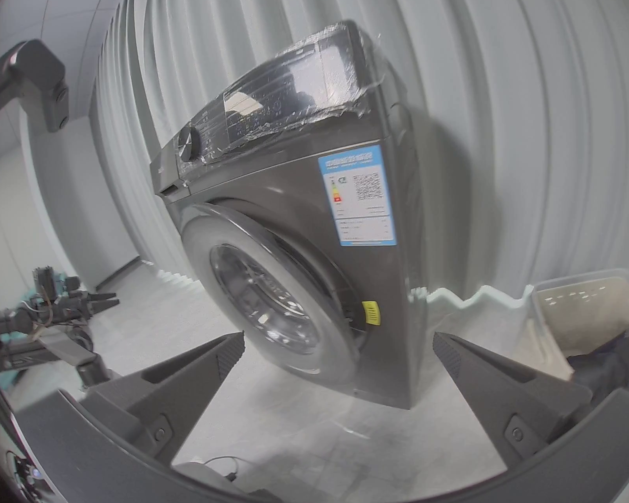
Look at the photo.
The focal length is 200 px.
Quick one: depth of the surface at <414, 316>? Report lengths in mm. 298
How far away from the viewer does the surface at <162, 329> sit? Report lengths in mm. 1221
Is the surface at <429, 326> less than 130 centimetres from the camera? yes
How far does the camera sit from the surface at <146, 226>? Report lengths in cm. 157.8
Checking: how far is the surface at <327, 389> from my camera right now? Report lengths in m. 0.644
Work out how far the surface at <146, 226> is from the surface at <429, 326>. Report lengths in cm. 222.6
